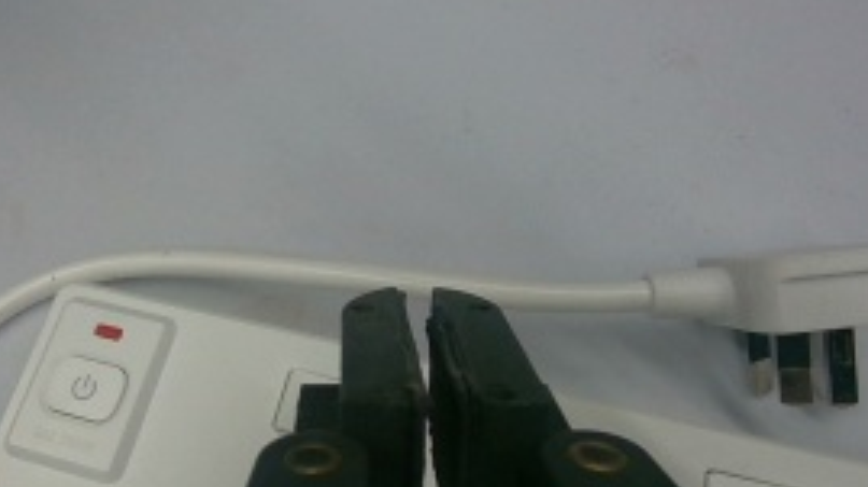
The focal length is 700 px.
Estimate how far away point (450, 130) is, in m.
0.206
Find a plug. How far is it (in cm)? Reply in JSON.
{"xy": [788, 298], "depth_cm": 14.2}
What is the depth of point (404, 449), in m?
0.076
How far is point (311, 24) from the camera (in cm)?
22.7
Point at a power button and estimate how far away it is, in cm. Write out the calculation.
Pixel: (85, 385)
Edge pixels: (76, 417), (94, 362)
Size in pixels = sqrt((94 - 76)**2 + (417 - 362)**2) = 58 px
Real size ~ 1.3 cm
Depth = focal length * real size / size in pixels = 700 * 1.3 / 58 = 15.7 cm
